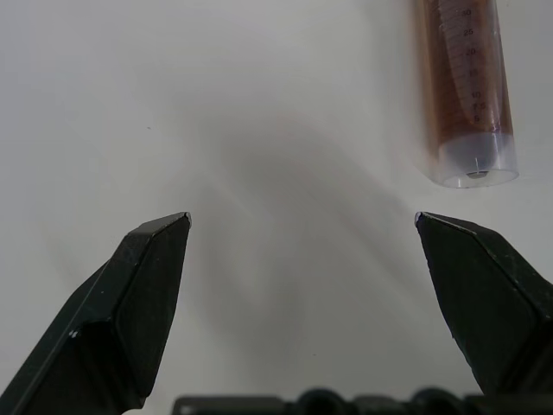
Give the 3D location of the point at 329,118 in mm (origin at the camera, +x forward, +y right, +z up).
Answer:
(158, 24, 42)

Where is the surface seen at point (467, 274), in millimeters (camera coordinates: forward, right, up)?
(78, 44, -15)

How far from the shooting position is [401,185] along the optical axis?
0.15 meters

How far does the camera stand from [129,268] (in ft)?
0.22

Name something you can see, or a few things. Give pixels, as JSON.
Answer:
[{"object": "brown-filled clear tube", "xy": [466, 86]}]

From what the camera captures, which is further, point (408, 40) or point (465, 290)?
point (408, 40)

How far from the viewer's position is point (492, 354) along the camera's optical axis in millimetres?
70

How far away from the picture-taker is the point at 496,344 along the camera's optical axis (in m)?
0.07

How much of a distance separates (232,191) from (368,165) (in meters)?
0.06

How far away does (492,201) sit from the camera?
0.14m

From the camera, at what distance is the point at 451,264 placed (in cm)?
8.4

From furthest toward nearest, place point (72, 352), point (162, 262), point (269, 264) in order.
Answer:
1. point (269, 264)
2. point (162, 262)
3. point (72, 352)

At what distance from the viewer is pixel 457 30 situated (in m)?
0.14

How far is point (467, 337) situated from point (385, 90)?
0.12m

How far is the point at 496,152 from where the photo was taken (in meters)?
0.13

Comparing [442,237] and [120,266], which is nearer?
[120,266]

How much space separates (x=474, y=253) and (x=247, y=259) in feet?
0.30
